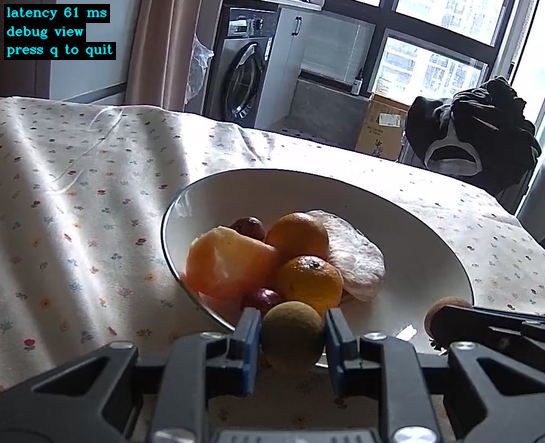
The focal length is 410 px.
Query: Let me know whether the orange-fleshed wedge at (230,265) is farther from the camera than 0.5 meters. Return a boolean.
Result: False
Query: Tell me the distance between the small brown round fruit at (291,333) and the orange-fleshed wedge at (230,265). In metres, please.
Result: 0.08
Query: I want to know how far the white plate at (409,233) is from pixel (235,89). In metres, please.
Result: 1.67
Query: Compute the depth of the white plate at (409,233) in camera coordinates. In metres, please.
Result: 0.31
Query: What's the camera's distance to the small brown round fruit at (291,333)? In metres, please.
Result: 0.13
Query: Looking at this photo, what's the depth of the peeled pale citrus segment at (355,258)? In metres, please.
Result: 0.27
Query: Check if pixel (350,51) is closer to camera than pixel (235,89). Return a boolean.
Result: False
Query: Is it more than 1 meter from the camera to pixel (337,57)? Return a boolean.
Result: True
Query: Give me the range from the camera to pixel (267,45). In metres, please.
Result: 1.99
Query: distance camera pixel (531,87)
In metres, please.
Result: 1.61
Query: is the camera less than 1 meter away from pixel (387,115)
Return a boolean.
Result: False
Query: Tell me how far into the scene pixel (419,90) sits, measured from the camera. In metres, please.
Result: 2.60
